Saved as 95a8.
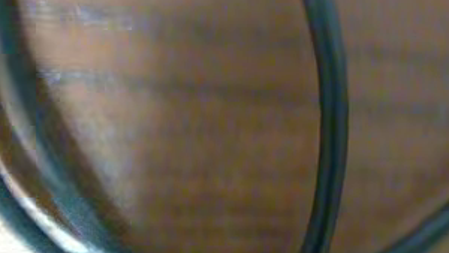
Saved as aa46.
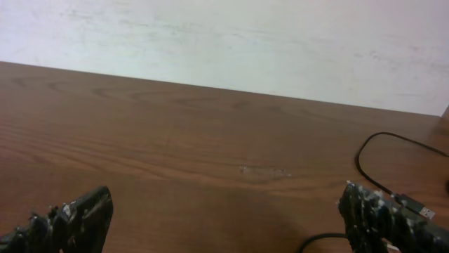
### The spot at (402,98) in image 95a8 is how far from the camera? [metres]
About 0.090 meters.

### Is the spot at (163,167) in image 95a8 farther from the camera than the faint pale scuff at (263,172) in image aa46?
No.

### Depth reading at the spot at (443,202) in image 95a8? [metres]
About 0.091 meters.

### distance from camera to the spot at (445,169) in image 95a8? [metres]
About 0.091 meters.

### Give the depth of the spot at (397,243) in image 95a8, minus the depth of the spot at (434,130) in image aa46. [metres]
-0.447 meters.

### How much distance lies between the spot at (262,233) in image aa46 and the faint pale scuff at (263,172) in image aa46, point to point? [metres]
About 0.106 meters.

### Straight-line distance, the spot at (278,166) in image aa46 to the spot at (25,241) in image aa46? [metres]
About 0.346 meters.

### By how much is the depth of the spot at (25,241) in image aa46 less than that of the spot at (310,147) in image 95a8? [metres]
0.035 meters.

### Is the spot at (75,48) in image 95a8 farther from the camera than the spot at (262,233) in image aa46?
No.

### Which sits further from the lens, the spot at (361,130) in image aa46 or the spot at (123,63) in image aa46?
The spot at (123,63) in image aa46.

